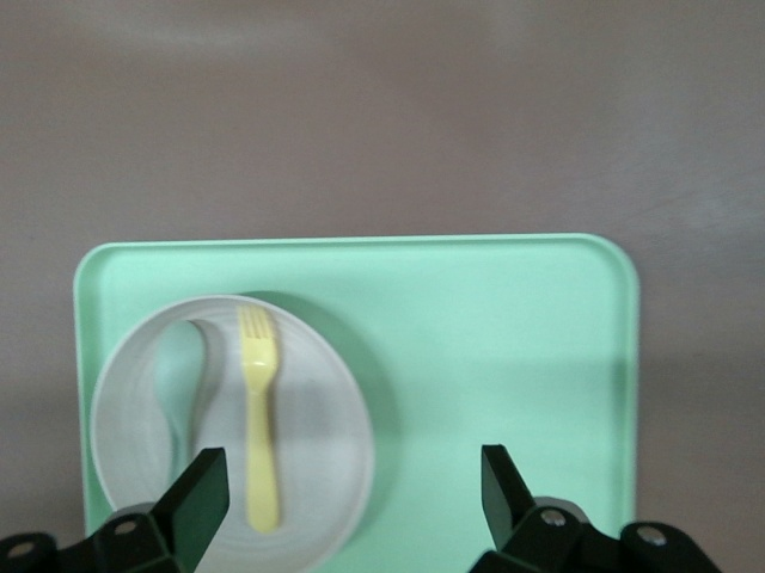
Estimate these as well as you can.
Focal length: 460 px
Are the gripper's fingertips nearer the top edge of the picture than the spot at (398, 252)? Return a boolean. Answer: False.
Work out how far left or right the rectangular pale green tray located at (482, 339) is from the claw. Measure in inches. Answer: The side offset from the fingertips to the rectangular pale green tray located at (482, 339) works out to 2.9 in to the right.
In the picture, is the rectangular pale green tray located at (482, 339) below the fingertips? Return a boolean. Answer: False.
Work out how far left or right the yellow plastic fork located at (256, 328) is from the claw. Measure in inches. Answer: The side offset from the fingertips to the yellow plastic fork located at (256, 328) works out to 2.9 in to the left.
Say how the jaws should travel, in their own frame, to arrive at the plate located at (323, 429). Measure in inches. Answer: In the end effector's frame, the offset from the fingertips to the plate located at (323, 429) is 1.2 in to the left, 2.1 in down and 5.7 in forward.
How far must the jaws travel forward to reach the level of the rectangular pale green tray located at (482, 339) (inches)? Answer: The along-axis distance from the fingertips to the rectangular pale green tray located at (482, 339) works out to 5.3 in.
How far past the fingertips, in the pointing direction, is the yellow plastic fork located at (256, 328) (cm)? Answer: The along-axis distance from the fingertips to the yellow plastic fork located at (256, 328) works out to 14.9 cm.
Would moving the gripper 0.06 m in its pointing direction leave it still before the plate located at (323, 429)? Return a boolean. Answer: True
